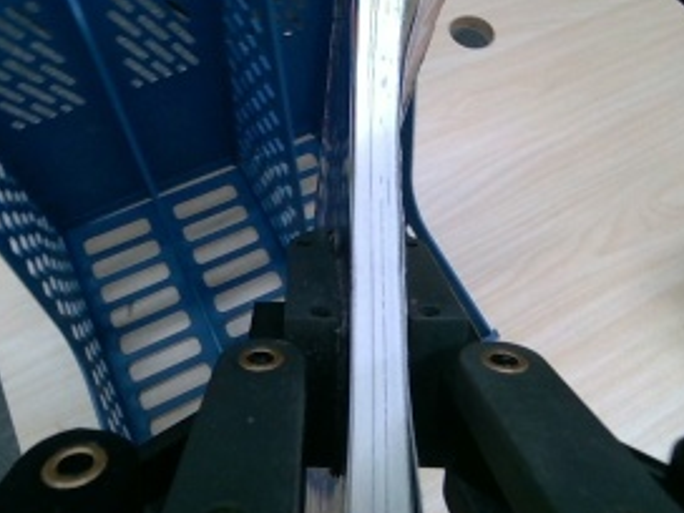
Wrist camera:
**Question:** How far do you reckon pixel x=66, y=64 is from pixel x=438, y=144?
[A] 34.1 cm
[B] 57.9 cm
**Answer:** [A] 34.1 cm

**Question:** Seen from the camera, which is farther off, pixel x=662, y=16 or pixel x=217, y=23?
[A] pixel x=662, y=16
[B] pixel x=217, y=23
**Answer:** [A] pixel x=662, y=16

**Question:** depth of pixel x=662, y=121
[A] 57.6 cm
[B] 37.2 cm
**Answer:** [A] 57.6 cm

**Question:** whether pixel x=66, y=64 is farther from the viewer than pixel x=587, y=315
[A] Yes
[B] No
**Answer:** [B] No

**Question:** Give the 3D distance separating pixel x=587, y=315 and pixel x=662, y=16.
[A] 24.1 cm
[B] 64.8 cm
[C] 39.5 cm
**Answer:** [C] 39.5 cm

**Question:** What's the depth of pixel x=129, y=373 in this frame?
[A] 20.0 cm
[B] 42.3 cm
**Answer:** [B] 42.3 cm

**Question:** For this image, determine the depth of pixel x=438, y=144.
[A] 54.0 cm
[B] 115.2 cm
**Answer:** [A] 54.0 cm

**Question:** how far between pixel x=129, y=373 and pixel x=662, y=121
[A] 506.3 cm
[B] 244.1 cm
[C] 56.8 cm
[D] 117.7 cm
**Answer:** [C] 56.8 cm

